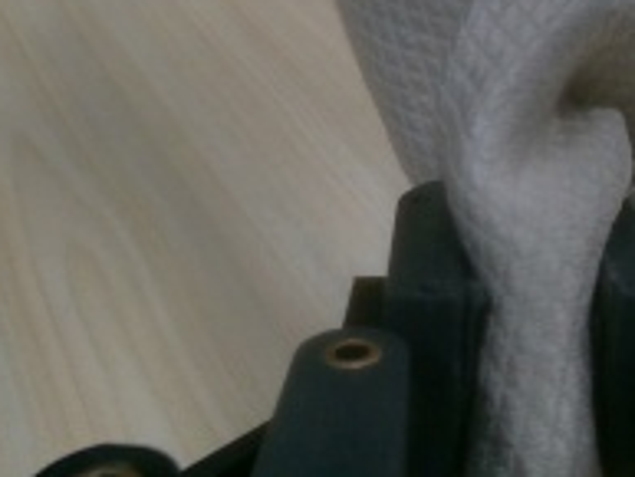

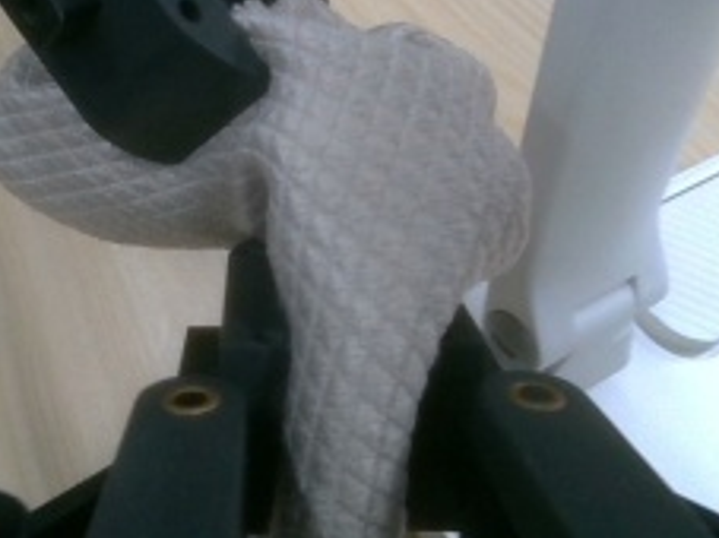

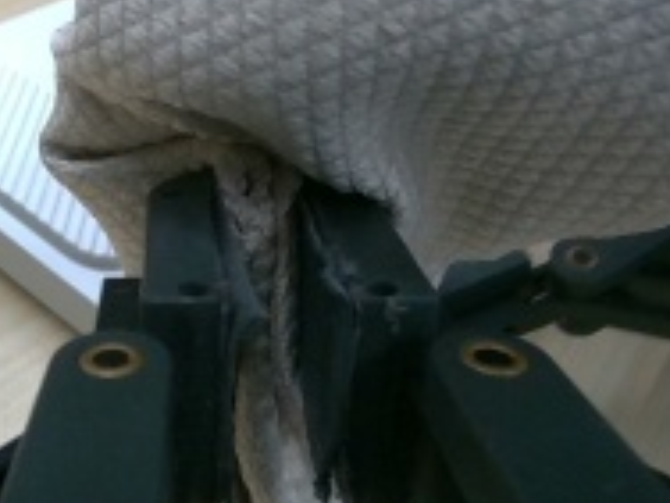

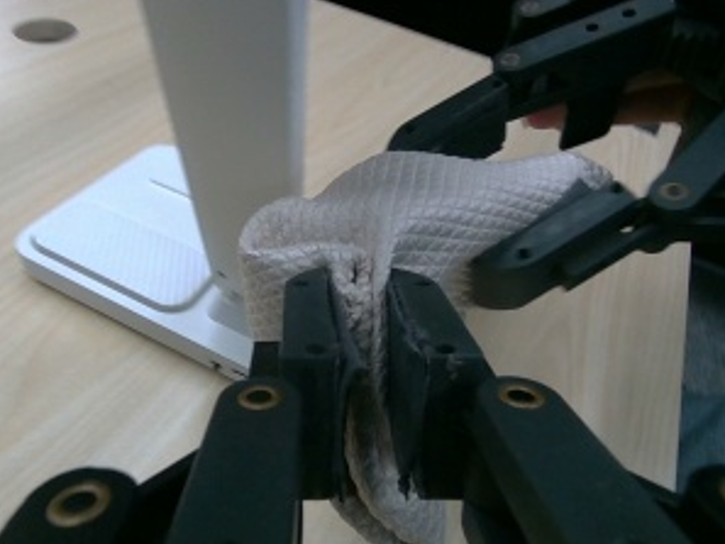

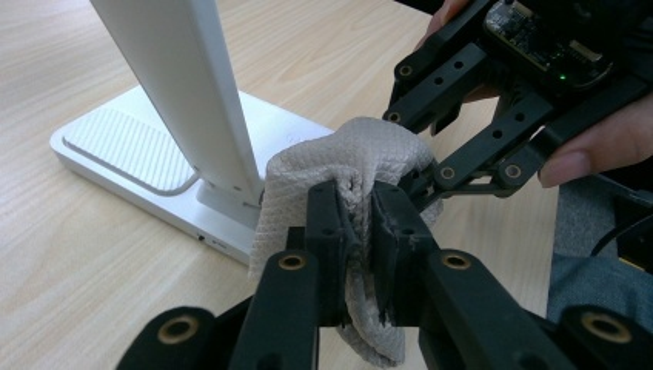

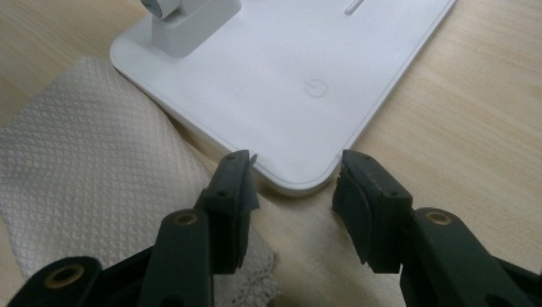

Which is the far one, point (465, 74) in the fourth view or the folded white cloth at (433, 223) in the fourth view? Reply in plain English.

Looks like point (465, 74) in the fourth view.

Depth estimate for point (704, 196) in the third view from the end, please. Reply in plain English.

13.0 centimetres from the camera.

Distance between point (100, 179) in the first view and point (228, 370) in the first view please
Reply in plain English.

Best guess: 7.7 centimetres.

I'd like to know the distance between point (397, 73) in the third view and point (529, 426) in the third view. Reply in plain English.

About 4.1 centimetres, straight-line.

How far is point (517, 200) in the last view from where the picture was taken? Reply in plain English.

It's roughly 10.9 centimetres from the lens.

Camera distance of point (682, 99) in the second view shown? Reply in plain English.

Approximately 11.5 centimetres.

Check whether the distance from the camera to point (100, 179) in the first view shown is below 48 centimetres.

yes

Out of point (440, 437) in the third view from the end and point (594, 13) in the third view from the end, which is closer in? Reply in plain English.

The nearer one is point (440, 437) in the third view from the end.

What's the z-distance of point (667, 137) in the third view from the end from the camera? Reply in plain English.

Maybe 47.9 centimetres.

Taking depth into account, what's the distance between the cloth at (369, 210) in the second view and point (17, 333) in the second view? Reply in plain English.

Just about 12.3 centimetres.

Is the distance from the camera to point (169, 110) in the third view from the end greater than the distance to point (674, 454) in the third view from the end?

no

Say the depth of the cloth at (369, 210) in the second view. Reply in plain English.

7.6 centimetres, roughly.

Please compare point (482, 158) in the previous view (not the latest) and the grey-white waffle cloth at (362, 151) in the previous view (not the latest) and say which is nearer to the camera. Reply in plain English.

The grey-white waffle cloth at (362, 151) in the previous view (not the latest) is closer.

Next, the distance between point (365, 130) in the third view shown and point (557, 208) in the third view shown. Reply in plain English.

Estimated: 2.8 centimetres.

